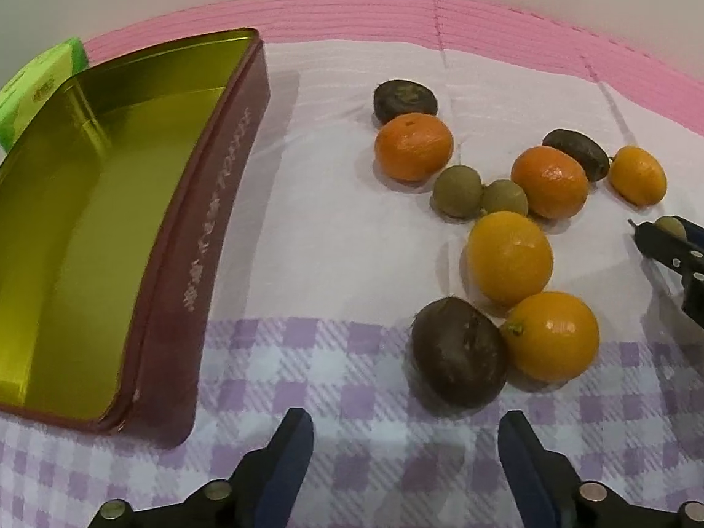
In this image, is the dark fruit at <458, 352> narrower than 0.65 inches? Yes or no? No
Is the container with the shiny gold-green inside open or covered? Open
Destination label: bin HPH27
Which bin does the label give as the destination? Bin HPH27
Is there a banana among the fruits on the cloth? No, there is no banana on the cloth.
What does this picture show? Orange, green and dark fruits lie on a pink, white and purple checked cloth beside an open tin, with black gripper fingers at the edges.
